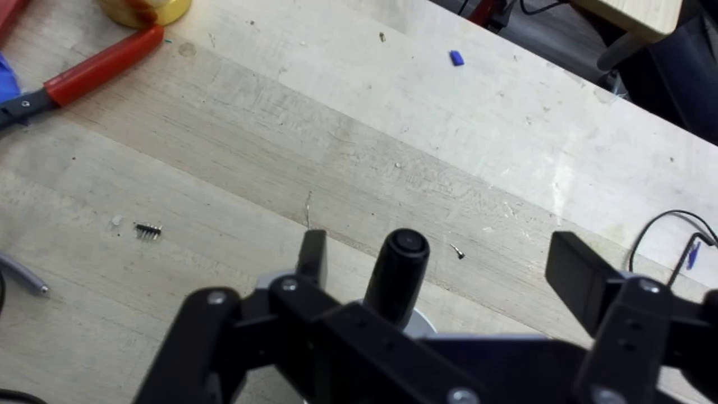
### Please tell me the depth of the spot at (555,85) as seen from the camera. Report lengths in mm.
363 mm

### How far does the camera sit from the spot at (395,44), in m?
0.342 m

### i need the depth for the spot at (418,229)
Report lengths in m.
0.305 m

